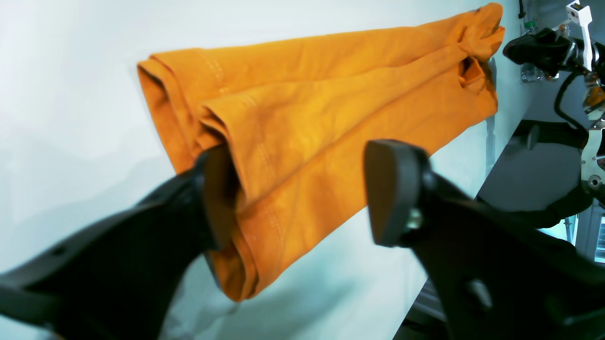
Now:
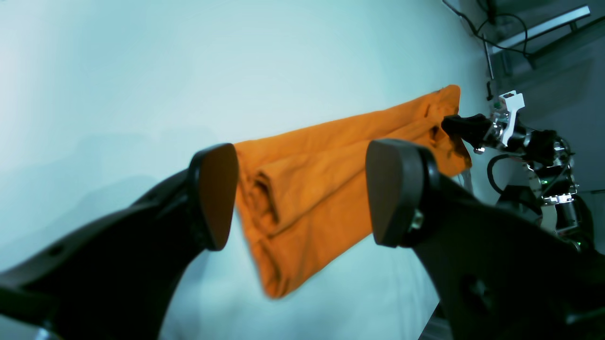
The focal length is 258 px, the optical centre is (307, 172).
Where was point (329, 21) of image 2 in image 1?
out of view
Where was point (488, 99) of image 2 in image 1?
[519, 17]
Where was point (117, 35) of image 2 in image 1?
out of view
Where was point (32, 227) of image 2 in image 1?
out of view
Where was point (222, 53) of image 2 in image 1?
out of view
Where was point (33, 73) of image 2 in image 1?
out of view
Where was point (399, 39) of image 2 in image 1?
out of view
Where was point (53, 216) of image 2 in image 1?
out of view
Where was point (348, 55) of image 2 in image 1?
out of view
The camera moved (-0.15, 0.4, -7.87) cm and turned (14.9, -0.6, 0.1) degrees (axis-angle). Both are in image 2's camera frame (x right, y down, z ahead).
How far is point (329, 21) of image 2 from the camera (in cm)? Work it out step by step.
Same point in image 1: out of view, so can't triangulate
Depth by eye ≈ 37.0 cm
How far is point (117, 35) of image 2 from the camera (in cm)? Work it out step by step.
Same point in image 1: out of view, so can't triangulate
Depth by eye ≈ 20.6 cm
